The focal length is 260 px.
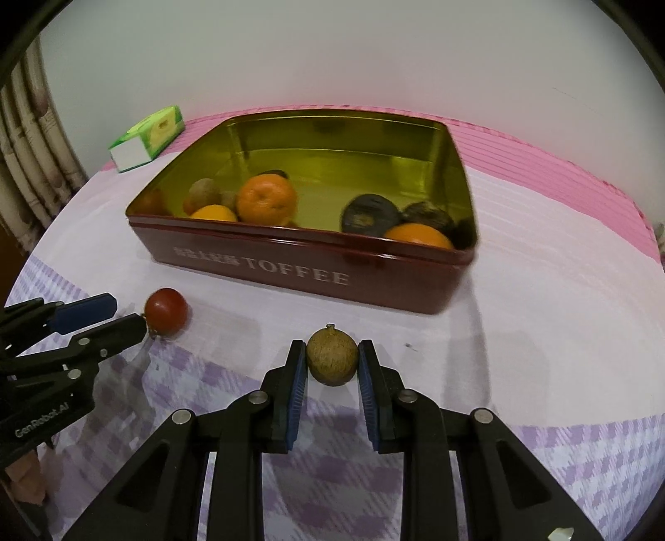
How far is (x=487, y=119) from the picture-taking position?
282 millimetres

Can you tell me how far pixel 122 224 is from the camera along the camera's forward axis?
0.218 meters

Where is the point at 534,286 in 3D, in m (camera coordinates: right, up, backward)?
(0.146, -0.003, -0.139)

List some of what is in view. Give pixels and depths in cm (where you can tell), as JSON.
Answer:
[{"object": "red tomato", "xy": [165, 311], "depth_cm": 12.5}, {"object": "small brown round fruit", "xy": [333, 355], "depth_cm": 10.8}, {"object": "red toffee tin", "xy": [315, 275], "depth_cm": 13.3}, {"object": "curtain", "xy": [25, 166]}]

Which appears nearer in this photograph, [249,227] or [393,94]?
[249,227]

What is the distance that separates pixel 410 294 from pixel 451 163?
117mm

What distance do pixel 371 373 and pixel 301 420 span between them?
0.047 metres

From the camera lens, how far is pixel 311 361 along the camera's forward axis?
112 millimetres

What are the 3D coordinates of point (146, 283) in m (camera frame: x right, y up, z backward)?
(-0.148, 0.000, -0.165)

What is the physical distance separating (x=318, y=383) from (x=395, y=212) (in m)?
0.105

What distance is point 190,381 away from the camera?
0.400 feet

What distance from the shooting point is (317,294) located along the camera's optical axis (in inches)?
5.85

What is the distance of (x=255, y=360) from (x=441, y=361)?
0.099m

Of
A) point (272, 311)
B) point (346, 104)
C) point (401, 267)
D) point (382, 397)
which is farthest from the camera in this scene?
point (346, 104)

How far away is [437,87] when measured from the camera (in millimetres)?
274

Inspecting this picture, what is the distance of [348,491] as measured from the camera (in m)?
0.088

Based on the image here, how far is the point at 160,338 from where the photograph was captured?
138mm

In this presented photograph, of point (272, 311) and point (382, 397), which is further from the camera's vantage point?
point (272, 311)
